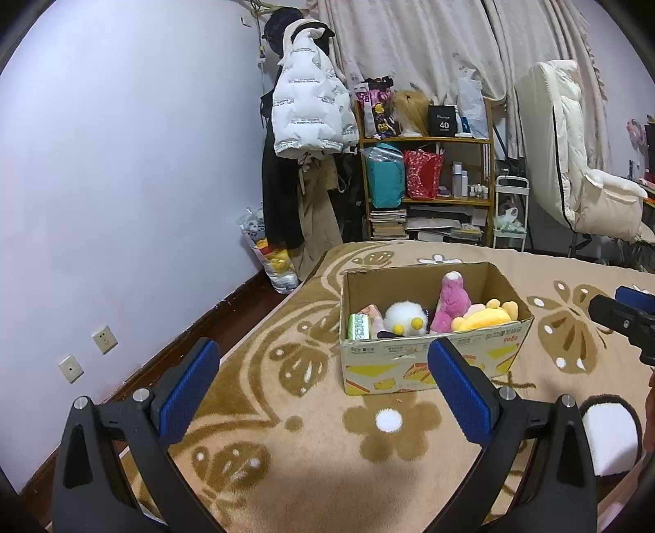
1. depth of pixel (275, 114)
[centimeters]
88.0 cm
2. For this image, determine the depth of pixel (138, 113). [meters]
0.662 m
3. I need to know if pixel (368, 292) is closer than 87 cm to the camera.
Yep
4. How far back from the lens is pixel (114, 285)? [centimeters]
70.7 cm
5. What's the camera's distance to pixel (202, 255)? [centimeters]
109.5 cm
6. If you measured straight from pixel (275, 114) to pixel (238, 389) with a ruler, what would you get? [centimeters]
97.4 cm
